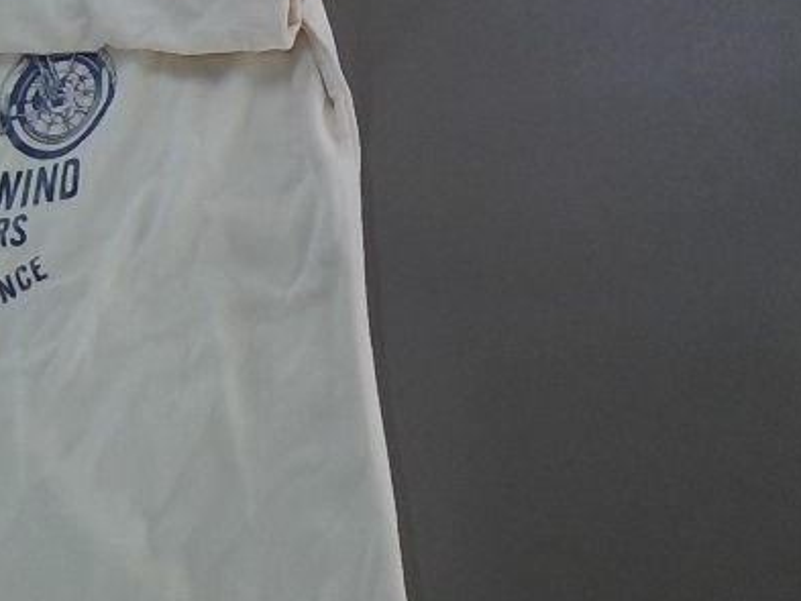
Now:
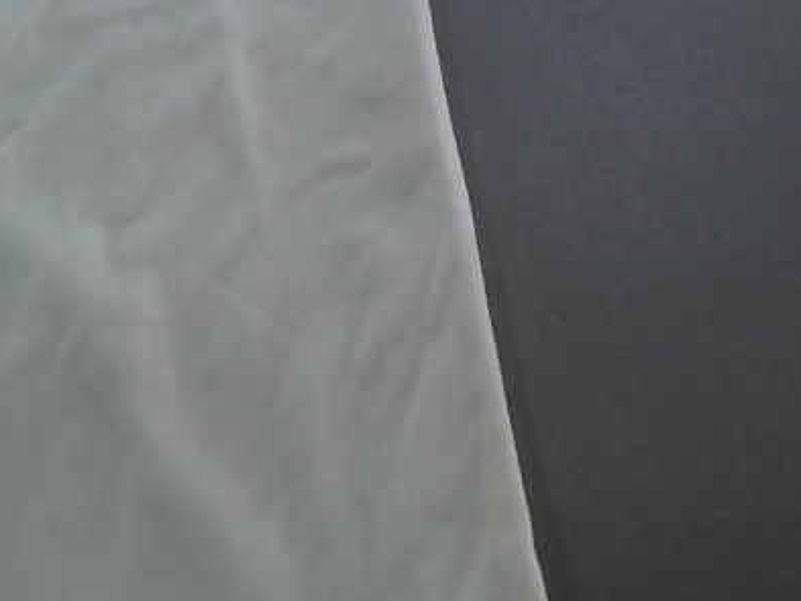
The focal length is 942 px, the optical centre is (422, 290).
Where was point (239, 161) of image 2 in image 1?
[233, 466]
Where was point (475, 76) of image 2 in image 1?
[401, 385]
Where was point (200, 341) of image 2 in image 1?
out of view
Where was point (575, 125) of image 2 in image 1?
[473, 428]
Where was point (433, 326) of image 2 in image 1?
out of view
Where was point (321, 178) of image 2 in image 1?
[289, 479]
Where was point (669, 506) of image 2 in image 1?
out of view
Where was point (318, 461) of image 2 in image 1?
out of view
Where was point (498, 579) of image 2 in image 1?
out of view
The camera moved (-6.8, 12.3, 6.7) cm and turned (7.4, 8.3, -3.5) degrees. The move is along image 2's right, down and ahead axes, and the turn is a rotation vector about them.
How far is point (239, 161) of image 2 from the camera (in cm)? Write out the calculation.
In image 1: (233, 466)
Lens distortion: small
Without the rotation = (233, 466) rotated by (-7.4, -8.3, 3.5) degrees = (61, 589)
Shift in y = 589 - 161 = 428 px
Pixels from centre = 589 - 290 = 299 px
Depth = (focal length × move down - pixels from centre × move ahead) / shift = (942 × 12.3 - 299 × 6.7) / 428 = (11586.6 - 2003.3) / 428 = 9583.3 / 428 = 22.4 cm
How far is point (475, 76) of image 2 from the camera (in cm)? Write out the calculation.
In image 1: (401, 385)
Lens distortion: small
Without the rotation = (401, 385) rotated by (-7.4, -8.3, 3.5) degrees = (251, 507)
Shift in y = 507 - 76 = 431 px
Pixels from centre = 507 - 290 = 217 px
Depth = (focal length × move down - pixels from centre × move ahead) / shift = (942 × 12.3 - 217 × 6.7) / 431 = (11586.6 - 1453.9) / 431 = 10132.7 / 431 = 23.5 cm
